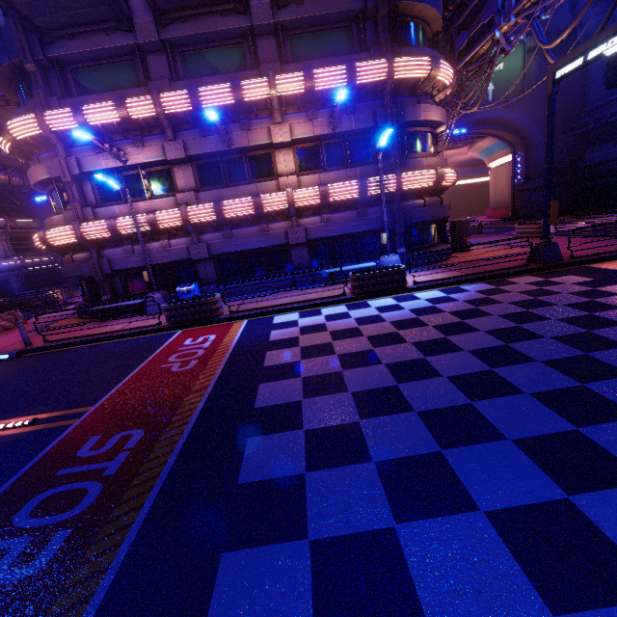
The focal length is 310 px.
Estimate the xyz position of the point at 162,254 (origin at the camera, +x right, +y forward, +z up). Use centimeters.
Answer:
(-740, 1562, 271)

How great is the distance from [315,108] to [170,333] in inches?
475

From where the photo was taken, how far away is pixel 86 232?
14.4 meters

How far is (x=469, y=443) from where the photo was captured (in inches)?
163

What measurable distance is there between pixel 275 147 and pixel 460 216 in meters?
74.2

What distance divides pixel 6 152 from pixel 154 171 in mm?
7381

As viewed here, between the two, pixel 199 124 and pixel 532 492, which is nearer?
pixel 532 492

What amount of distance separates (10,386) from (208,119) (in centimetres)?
1296

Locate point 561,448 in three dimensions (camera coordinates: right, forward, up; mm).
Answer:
(3135, 3822, -1738)

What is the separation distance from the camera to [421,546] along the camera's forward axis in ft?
9.73

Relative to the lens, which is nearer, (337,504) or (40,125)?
(337,504)

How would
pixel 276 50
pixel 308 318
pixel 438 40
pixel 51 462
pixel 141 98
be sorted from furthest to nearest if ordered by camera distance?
pixel 438 40
pixel 276 50
pixel 141 98
pixel 308 318
pixel 51 462

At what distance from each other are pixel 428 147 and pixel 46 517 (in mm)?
19393

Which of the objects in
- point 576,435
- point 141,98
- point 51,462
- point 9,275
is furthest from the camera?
point 9,275

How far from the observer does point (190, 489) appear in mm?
4113

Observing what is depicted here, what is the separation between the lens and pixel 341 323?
9914mm

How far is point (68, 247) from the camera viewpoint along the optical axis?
594 inches

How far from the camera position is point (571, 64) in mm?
10508

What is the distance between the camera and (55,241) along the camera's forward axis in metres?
14.7

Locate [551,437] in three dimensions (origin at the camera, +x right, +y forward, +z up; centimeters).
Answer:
(317, 402, -168)

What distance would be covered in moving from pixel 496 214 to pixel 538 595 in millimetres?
53997

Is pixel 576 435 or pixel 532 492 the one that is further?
pixel 576 435

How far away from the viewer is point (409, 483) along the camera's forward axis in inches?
145
